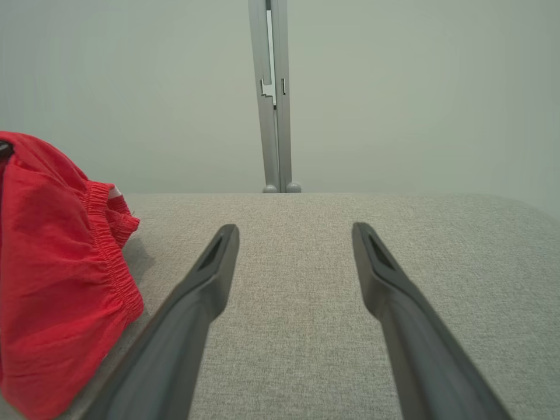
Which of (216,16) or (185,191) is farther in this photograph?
(185,191)

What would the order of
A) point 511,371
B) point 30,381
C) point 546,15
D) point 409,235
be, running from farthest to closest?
point 546,15 → point 409,235 → point 511,371 → point 30,381

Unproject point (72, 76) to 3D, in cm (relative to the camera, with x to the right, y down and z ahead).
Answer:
(-44.7, -28.9, 61.0)

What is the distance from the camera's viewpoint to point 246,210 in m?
0.382

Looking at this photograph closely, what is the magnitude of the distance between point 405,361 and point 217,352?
17.3 centimetres

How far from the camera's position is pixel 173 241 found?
322mm

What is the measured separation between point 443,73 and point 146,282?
0.659 m

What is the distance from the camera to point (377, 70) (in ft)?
1.921

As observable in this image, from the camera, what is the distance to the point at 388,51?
1.861 feet

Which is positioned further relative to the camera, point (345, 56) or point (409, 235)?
point (345, 56)

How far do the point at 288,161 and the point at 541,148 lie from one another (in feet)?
1.934

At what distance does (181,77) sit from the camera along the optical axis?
0.606 m

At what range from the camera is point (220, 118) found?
0.647 metres

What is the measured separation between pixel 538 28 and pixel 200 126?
2.340 ft

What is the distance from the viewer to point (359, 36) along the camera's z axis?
21.97 inches

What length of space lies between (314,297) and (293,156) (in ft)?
1.613

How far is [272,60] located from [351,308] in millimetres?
536

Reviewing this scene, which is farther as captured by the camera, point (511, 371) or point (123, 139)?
point (123, 139)

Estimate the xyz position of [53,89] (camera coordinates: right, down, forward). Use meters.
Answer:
(-0.501, -0.267, 0.624)

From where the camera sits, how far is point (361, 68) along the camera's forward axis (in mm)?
586

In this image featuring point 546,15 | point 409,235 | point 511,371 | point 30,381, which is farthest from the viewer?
point 546,15

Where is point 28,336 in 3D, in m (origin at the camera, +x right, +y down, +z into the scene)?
(-0.148, 0.075, 0.165)

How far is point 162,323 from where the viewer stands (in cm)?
6.9
